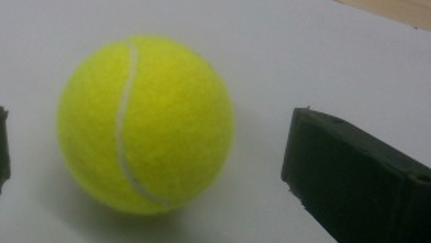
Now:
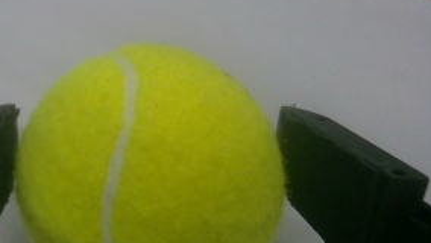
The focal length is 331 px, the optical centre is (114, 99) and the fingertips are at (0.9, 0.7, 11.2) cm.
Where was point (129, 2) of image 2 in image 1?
[131, 14]
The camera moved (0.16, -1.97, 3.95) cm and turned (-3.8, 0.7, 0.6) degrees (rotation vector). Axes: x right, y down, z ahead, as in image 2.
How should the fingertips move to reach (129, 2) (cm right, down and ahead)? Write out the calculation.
Match in image 1: (131, 14)
Lens distortion: small
Without the rotation = (131, 14) rotated by (3.8, -0.7, -0.6) degrees = (126, -10)
Shift in y = -10 - 2 = -12 px
Pixels from centre = -10 - 99 = -109 px
Depth = (focal length * move down - pixels from centre * move ahead) / shift = (331 * (-1.97) - (-109) * 3.95) / (-12) = (-652.07 - (-430.55)) / (-12) = -221.52 / (-12) = 18.5 cm
Right of the camera = (x - centre x) * depth / focal length = (129 - 114) * 18.5 / 331 = 0.8 cm
Down from the camera = (y - centre y) * depth / focal length = (2 - 99) * 18.5 / 331 = -5.4 cm
Offset = (right, down, depth) - fingertips = (0.8, -5.4, 18.5) - (0.9, 0.7, 11.2) = (-0.1, -6.1, 7.3) cm
Is that point where the fingertips would close? no
